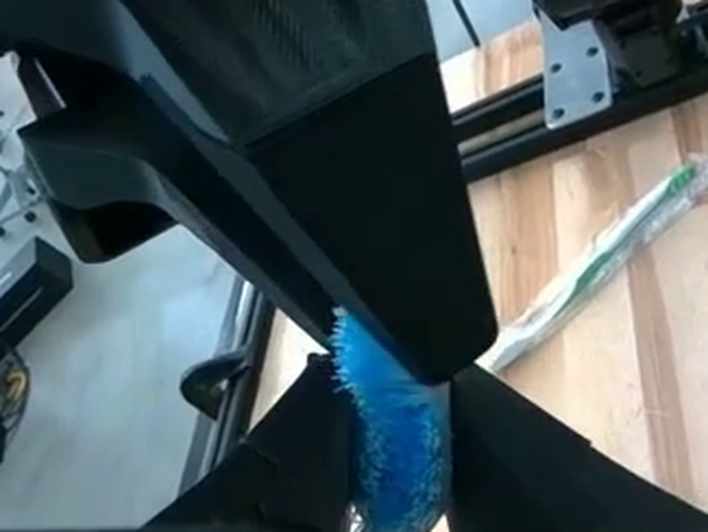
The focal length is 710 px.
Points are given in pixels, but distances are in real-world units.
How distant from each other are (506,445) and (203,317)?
7.965ft

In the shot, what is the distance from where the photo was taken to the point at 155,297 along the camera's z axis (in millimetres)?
2729

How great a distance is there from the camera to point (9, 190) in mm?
4253

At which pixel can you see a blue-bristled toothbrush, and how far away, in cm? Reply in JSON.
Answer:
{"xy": [386, 441], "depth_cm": 8.7}

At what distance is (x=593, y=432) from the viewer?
405 millimetres

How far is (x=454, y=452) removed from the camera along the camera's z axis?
0.088 metres

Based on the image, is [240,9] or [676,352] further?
[676,352]

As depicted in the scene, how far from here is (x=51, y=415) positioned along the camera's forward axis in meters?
2.696

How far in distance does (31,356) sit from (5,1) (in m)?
3.360

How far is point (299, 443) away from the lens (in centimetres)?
7.6

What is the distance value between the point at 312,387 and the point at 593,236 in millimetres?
425

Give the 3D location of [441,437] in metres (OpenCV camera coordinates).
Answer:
(0.011, 0.021, 0.089)

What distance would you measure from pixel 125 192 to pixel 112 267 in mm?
3188

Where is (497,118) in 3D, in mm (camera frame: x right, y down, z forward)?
(120, -123, 594)

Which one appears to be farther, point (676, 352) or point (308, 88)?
point (676, 352)

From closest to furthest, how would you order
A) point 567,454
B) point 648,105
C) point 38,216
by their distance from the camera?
point 567,454
point 648,105
point 38,216

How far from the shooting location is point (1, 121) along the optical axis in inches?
172.69

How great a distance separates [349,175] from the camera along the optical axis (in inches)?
3.14
